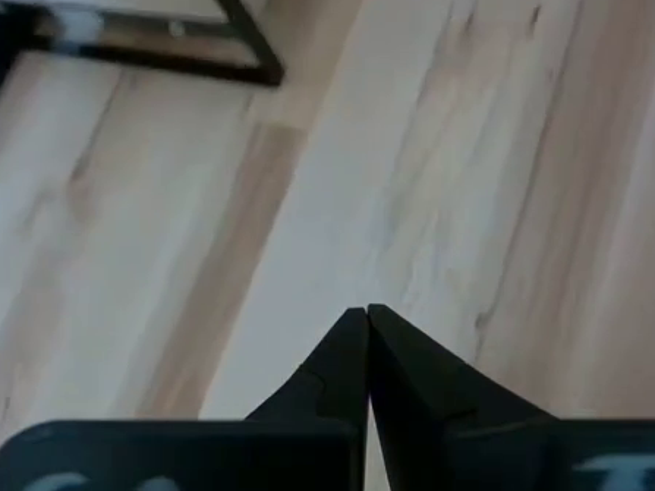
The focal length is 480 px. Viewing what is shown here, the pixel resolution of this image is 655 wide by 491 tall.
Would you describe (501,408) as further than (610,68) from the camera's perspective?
No

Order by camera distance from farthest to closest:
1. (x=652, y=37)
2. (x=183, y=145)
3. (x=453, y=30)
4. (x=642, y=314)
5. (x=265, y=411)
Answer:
1. (x=183, y=145)
2. (x=453, y=30)
3. (x=652, y=37)
4. (x=642, y=314)
5. (x=265, y=411)

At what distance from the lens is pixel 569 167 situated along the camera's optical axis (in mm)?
183

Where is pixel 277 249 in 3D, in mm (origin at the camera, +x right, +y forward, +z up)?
(-22, 211, -2)

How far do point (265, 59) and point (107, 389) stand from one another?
0.170 meters

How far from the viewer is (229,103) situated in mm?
243

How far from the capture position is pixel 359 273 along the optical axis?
0.646 feet

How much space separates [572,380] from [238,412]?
0.419 ft

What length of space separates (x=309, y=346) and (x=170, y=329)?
0.069m

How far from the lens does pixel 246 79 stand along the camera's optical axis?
24.3 centimetres

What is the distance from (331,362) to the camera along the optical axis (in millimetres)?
76

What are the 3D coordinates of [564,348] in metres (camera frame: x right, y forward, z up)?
(0.083, 0.167, -0.036)

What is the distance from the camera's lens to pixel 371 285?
19.4 centimetres

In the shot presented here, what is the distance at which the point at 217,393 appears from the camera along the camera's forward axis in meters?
0.201

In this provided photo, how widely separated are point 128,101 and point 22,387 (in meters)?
0.161

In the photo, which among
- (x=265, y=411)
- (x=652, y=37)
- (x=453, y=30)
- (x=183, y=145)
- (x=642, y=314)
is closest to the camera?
(x=265, y=411)

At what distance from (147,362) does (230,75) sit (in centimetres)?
15.0

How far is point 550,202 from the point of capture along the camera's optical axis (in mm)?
182

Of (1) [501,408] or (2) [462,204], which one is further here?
(2) [462,204]

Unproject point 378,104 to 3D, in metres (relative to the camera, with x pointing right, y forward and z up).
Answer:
(0.023, 0.216, 0.064)

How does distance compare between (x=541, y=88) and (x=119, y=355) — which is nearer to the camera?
(x=541, y=88)

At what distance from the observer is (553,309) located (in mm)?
171

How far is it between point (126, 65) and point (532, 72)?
220mm
